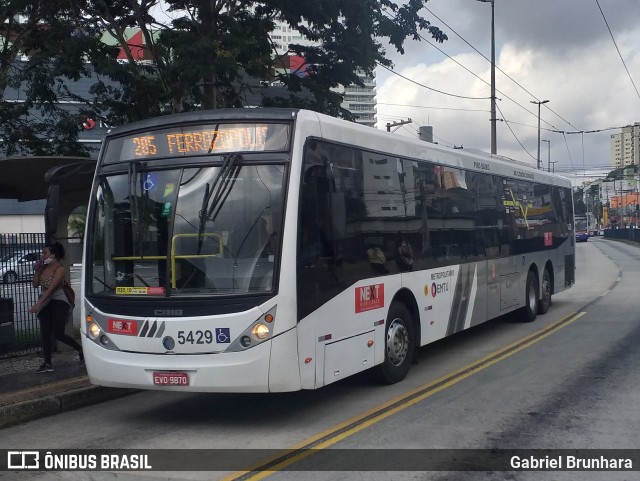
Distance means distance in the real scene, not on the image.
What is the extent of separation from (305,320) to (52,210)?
123 inches

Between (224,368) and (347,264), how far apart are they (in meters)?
1.90

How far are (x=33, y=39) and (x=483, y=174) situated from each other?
28.6 feet

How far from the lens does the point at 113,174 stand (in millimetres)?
8133

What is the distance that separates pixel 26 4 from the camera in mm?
13578

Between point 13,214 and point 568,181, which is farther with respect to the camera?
point 13,214

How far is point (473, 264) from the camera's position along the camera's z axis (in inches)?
487

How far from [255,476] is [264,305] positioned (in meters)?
1.73

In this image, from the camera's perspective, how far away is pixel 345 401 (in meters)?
8.73

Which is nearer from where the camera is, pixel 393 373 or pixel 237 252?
pixel 237 252

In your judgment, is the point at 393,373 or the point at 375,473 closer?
the point at 375,473

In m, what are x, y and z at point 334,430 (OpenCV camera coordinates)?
(0.14, 1.88, 7.43)

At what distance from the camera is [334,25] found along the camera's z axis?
48.5 feet

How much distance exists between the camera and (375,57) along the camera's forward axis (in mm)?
15398

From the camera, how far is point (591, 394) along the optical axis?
8.72 m

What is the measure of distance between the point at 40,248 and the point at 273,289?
24.6ft

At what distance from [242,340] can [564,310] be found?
12.4 metres

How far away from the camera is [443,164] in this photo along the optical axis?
450 inches

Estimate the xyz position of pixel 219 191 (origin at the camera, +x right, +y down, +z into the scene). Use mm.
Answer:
(-1005, -490, 7508)

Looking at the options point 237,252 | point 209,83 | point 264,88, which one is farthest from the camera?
point 264,88

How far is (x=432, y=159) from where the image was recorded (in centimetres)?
1105

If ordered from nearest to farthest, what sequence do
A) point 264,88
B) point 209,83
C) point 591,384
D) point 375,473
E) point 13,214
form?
point 375,473
point 591,384
point 209,83
point 264,88
point 13,214

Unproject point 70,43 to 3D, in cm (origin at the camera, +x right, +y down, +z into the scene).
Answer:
(-431, -341, 1298)
